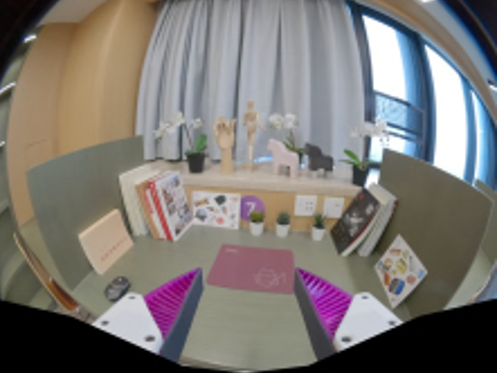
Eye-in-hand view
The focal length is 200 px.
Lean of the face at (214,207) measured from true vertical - 10 degrees
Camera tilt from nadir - 71 degrees
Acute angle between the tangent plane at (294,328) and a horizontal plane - 0 degrees
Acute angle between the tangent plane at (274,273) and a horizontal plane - 1 degree
